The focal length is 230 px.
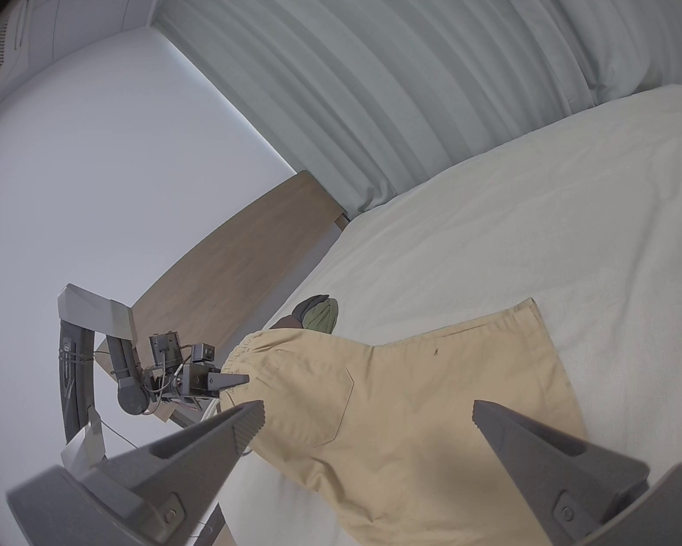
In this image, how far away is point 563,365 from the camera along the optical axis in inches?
5.55

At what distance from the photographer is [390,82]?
87.3 cm

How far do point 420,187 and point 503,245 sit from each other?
0.83m

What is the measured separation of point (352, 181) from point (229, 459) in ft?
4.63

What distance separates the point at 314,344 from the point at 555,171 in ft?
2.12

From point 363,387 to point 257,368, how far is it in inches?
6.37

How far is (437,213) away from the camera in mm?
653

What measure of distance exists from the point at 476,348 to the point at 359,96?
124.9 cm

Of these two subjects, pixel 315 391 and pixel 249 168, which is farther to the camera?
pixel 249 168

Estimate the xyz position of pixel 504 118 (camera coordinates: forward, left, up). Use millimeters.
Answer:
(715, -672, 683)

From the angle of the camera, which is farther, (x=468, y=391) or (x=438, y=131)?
(x=438, y=131)

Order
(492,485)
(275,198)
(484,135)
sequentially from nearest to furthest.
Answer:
(492,485) < (484,135) < (275,198)

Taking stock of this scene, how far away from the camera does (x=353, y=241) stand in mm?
1045

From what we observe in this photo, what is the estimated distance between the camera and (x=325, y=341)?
355 millimetres

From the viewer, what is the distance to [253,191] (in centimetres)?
125.9

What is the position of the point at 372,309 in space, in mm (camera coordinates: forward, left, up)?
(488, -69, -80)

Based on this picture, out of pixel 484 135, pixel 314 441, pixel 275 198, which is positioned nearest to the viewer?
pixel 314 441

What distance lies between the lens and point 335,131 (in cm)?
118.4

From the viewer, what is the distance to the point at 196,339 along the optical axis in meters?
0.84

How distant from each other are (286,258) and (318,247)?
0.750 feet

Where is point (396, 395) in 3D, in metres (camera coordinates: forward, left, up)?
(0.260, -0.069, -0.156)

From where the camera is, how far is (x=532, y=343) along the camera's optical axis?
0.568ft

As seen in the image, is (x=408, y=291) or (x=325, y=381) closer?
(x=325, y=381)
